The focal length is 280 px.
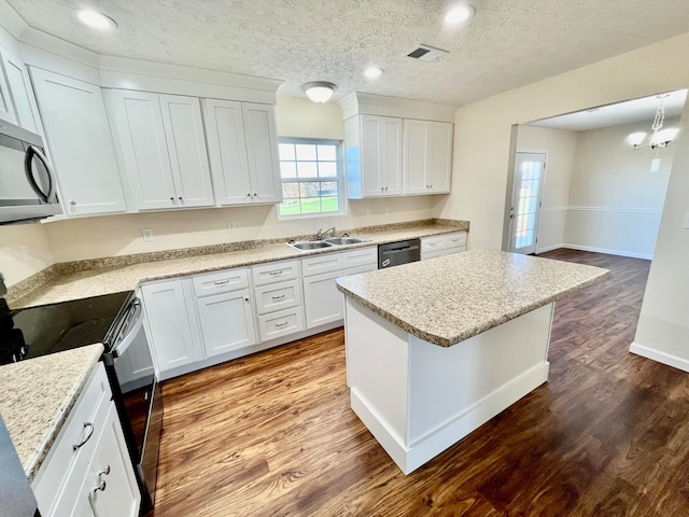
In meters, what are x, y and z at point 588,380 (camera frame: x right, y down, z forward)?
(1.86, 0.93, 2.16)

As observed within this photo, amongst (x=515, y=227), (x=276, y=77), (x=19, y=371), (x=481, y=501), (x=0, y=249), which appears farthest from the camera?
(x=515, y=227)

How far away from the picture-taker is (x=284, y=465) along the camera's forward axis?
1594 mm

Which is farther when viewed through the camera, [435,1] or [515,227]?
[515,227]

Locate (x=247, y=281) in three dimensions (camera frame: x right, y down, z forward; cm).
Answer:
(-86, 20, 251)

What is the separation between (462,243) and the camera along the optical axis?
3883mm

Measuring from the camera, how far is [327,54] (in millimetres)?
2141

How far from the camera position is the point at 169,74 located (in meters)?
2.21

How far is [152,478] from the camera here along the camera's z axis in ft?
4.85

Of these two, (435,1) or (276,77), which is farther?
(276,77)

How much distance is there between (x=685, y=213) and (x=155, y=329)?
407 centimetres

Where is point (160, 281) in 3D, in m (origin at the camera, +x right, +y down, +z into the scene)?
(-1.41, 0.18, 2.18)

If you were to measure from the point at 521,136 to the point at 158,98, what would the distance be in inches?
214

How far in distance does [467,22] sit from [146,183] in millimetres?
2563

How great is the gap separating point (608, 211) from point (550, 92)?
431 centimetres

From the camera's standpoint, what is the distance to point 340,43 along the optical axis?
1.99m

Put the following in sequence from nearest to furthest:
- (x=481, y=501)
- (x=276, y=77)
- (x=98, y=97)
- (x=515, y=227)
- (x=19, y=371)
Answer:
(x=19, y=371) < (x=481, y=501) < (x=98, y=97) < (x=276, y=77) < (x=515, y=227)

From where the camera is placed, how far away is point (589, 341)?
2.67 meters

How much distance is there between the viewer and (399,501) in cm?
139

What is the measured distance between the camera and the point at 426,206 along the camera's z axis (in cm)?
425

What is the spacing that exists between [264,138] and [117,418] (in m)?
2.32

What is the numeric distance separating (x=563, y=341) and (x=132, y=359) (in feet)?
11.1

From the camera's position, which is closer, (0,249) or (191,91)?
(0,249)
